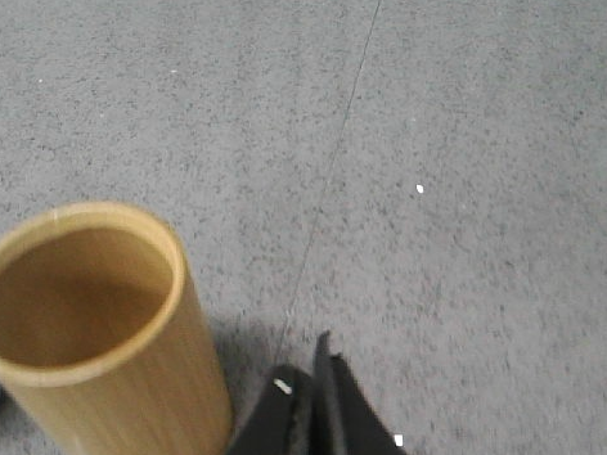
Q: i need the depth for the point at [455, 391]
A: It's roughly 0.336 m from the lens.
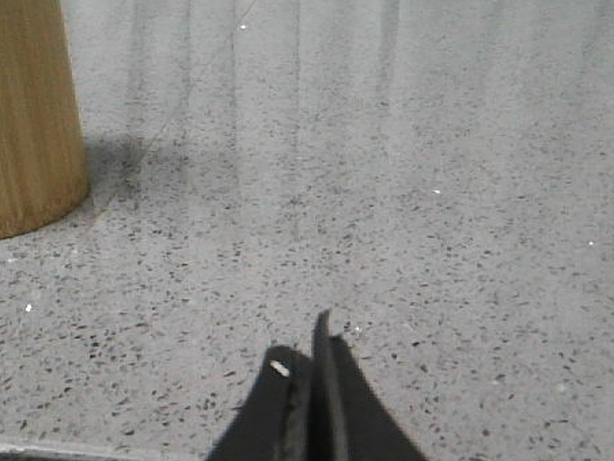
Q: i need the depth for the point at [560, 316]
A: It's roughly 0.240 m from the lens.
